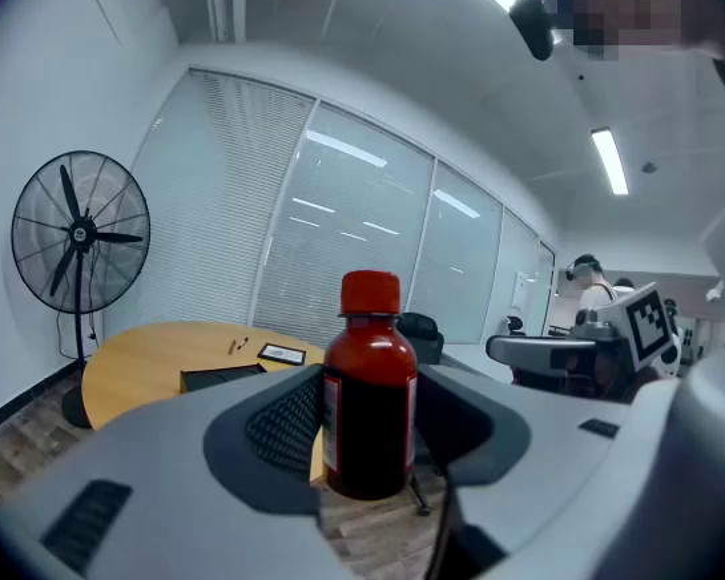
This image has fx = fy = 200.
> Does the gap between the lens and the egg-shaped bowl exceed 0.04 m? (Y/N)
I can't answer that: there isn't an egg-shaped bowl in the photo.
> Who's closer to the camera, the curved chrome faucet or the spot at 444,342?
The camera can't see the curved chrome faucet from here.
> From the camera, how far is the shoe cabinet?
This photo doesn't show any shoe cabinet.
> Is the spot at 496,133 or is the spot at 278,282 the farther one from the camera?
The spot at 496,133 is the more distant one.
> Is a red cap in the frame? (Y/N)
Y.
